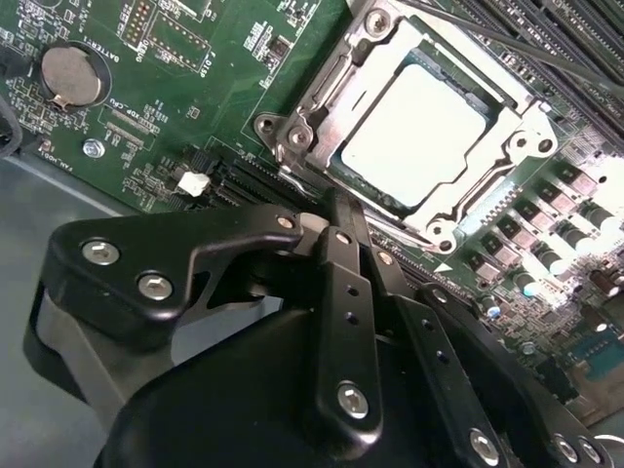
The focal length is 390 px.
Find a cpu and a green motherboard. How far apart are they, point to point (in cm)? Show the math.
Cpu: at (414, 132), depth: about 14.3 cm
Green motherboard: at (196, 108), depth: about 14.8 cm
Difference across the image: about 8.3 cm
Depth difference = 14.8 - 14.3 = 0.5 cm
Straight-line distance = sqrt(difference across the image^2 + depth difference^2) = sqrt(8.3^2 + 0.5^2) = 8.3 cm
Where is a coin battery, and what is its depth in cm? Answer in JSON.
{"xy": [71, 77], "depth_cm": 13.7}
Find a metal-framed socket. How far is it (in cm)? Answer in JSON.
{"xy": [419, 58], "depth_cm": 13.5}
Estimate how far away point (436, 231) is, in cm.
16.7
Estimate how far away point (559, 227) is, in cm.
17.2
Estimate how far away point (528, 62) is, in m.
0.138
